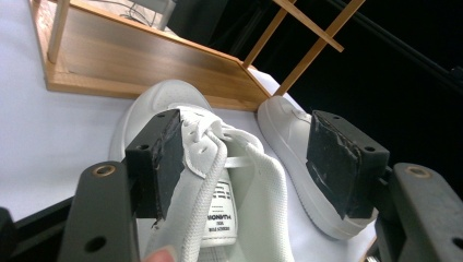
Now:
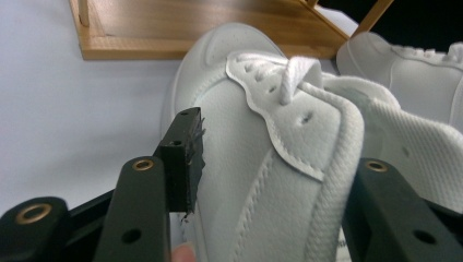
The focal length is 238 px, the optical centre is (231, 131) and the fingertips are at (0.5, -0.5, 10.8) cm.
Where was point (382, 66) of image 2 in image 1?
[285, 122]
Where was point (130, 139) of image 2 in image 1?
[83, 158]
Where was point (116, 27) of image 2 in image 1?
[78, 66]
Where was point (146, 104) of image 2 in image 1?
[99, 132]
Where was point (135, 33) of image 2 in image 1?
[95, 73]
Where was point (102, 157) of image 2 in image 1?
[57, 170]
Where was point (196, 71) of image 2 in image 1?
[144, 113]
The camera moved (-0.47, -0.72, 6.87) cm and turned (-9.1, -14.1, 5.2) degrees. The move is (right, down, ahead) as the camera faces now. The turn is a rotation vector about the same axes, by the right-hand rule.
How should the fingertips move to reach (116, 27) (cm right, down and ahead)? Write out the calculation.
Match in image 1: (78, 66)
Lens distortion: small
Without the rotation = (78, 66) rotated by (9.1, 14.1, -5.2) degrees = (139, 45)
Parallax in x = 139 - 116 = 23 px
Pixels from centre = 139 - 231 = -92 px
Depth = (focal length * move right - pixels from centre * move ahead) / parallax = (238 * (-0.47) - (-92) * 6.87) / 23 = (-111.86 - (-632.04)) / 23 = 520.18 / 23 = 22.6 cm
Right of the camera ~ -11.1 cm
Down from the camera ~ -9.9 cm
Offset = (right, down, depth) - fingertips = (-11.1, -9.9, 22.6) - (0.5, -0.5, 10.8) = (-11.6, -9.4, 11.8) cm
Between the fingers? no
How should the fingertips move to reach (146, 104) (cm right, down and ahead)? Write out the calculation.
Match in image 1: (99, 132)
Lens distortion: small, but the parallax is too slight for a reliable depth
Depth by eye ~ 18.3 cm
Right of the camera = (x - centre x) * depth / focal length = (146 - 231) * 18.3 / 238 = -6.5 cm
Down from the camera = (y - centre y) * depth / focal length = (104 - 131) * 18.3 / 238 = -2.1 cm
Offset = (right, down, depth) - fingertips = (-6.5, -2.1, 18.3) - (0.5, -0.5, 10.8) = (-7.0, -1.6, 7.5) cm
Between the fingers? no
